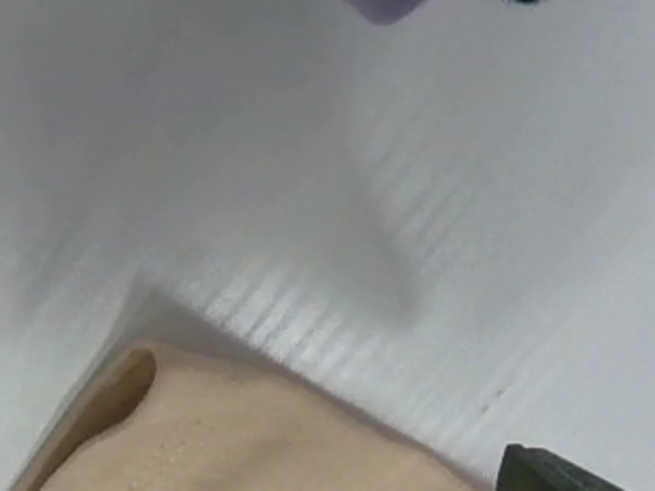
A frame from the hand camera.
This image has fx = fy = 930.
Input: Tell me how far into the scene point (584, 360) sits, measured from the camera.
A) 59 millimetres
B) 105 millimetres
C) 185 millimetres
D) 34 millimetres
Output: C)
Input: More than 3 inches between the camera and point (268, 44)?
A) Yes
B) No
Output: A)
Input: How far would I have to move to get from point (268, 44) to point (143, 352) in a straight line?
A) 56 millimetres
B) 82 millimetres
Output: A)
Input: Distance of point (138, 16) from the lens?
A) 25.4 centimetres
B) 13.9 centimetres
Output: B)
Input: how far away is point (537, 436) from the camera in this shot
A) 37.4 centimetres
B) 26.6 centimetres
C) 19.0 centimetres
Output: C)
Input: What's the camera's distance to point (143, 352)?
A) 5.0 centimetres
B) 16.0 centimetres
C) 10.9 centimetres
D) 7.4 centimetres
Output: B)
